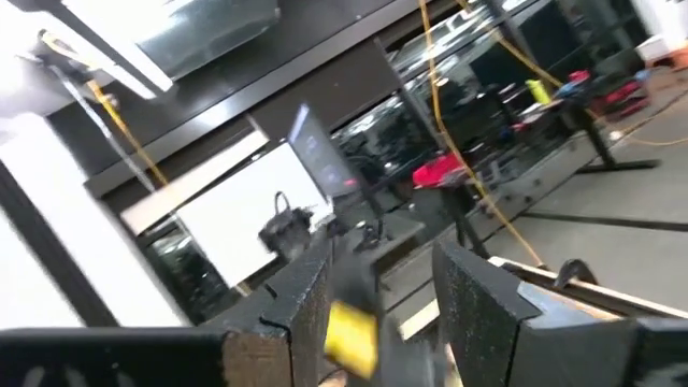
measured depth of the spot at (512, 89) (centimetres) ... 269
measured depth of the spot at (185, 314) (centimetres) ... 356
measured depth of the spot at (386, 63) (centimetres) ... 380
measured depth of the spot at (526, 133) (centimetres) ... 257
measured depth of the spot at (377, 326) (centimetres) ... 27
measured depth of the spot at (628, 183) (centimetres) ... 278
